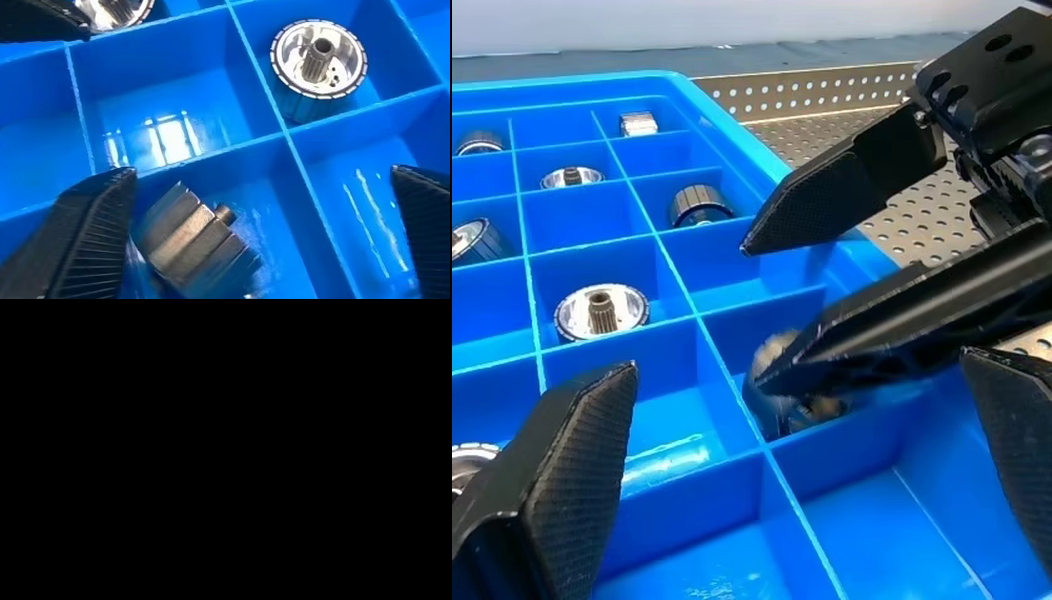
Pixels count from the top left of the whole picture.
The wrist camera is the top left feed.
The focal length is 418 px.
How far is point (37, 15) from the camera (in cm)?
9.9
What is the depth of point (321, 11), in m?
0.165
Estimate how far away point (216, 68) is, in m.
0.175
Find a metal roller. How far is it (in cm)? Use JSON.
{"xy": [196, 245], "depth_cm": 11.5}
